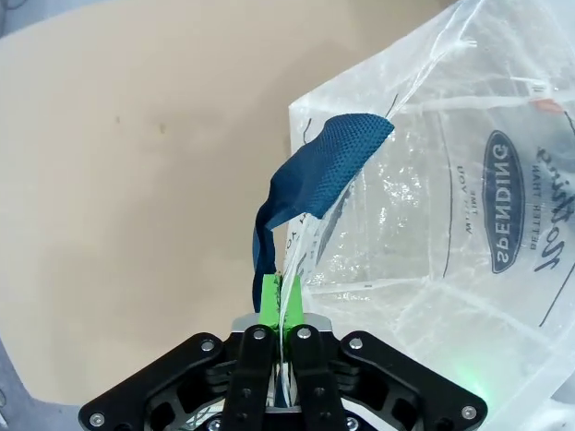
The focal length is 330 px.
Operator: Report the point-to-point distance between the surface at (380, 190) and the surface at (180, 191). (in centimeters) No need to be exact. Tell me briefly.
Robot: Just about 23 cm.
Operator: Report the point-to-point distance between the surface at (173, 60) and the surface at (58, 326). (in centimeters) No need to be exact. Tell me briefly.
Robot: Just about 38 cm.
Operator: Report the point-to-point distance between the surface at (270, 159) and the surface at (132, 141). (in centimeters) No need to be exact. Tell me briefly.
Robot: Just about 17 cm.
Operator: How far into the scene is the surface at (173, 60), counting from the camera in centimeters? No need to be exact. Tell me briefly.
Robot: Roughly 36 cm.
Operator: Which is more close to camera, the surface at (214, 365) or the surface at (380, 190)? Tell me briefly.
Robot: The surface at (214, 365), I think.
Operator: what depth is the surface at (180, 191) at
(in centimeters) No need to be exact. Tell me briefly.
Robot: About 38 cm.
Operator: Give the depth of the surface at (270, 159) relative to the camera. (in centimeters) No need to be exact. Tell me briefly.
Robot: Maybe 40 cm.
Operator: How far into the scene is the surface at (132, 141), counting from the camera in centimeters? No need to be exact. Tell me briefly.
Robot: Roughly 36 cm.
